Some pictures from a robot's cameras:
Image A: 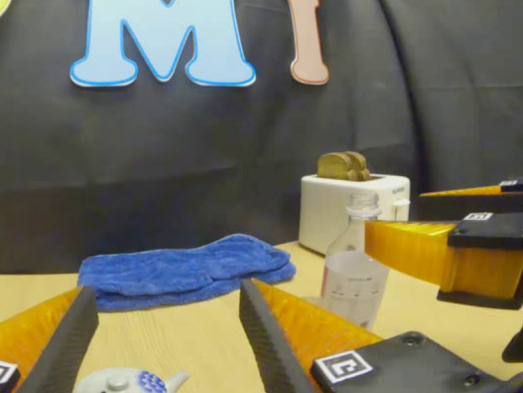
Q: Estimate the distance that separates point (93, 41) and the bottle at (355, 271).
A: 0.560 m.
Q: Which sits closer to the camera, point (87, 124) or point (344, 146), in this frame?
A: Point (87, 124).
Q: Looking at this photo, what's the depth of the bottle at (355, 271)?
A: 0.266 m.
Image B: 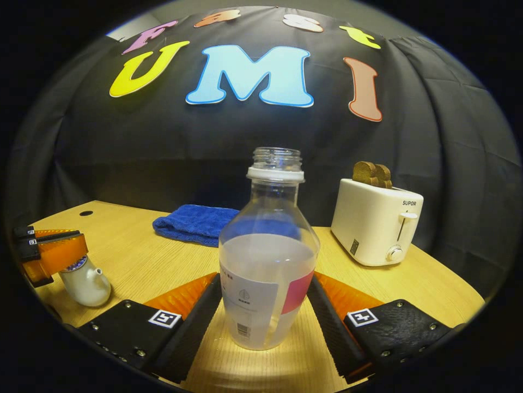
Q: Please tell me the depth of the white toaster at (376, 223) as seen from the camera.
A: 0.239 m.
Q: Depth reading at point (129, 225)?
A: 0.349 m.
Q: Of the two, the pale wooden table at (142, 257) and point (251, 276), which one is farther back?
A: The pale wooden table at (142, 257).
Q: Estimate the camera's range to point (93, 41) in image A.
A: 0.438 m.
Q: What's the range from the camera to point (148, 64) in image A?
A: 0.501 m.
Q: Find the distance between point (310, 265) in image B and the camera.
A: 0.095 m.
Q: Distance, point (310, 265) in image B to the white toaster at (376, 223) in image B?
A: 0.216 m.
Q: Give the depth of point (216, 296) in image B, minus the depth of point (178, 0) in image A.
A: -0.394 m.
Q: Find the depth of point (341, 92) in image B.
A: 0.403 m.
